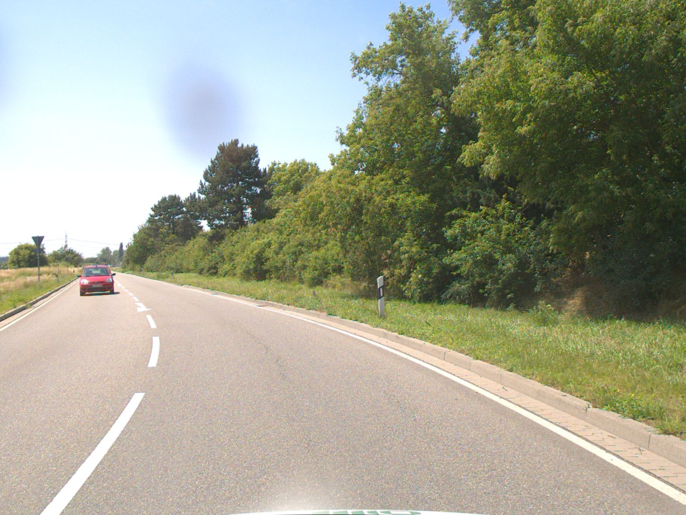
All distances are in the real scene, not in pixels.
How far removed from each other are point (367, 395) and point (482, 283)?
13459 millimetres

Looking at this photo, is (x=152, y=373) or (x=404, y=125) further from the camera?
(x=404, y=125)

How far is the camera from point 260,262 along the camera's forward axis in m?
43.8

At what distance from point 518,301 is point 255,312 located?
7650 millimetres

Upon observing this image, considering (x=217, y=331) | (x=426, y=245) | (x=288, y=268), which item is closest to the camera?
(x=217, y=331)

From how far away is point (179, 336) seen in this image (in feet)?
46.2

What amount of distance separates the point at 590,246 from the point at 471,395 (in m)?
10.9

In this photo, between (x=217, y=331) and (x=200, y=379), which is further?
(x=217, y=331)

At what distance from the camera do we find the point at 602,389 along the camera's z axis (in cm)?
699

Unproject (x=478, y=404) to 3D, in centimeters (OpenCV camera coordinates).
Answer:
(143, 147, 733)

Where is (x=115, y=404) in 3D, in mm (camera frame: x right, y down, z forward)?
(-2482, 1536, 7534)

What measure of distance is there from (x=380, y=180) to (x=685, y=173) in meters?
11.3

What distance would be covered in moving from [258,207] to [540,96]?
6101 cm

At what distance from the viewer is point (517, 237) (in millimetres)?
19449

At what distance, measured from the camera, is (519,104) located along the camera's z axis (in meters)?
15.9

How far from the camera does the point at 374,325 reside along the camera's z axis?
14570 mm

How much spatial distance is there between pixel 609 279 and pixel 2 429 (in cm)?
1441

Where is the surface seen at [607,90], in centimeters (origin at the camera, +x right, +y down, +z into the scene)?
(574, -345, 1512)

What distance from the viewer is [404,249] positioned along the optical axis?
2213 centimetres

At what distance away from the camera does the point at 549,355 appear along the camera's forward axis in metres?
9.45

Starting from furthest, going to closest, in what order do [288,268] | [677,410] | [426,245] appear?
[288,268] > [426,245] > [677,410]

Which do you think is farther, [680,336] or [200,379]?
[680,336]

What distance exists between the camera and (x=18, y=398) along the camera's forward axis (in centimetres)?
828
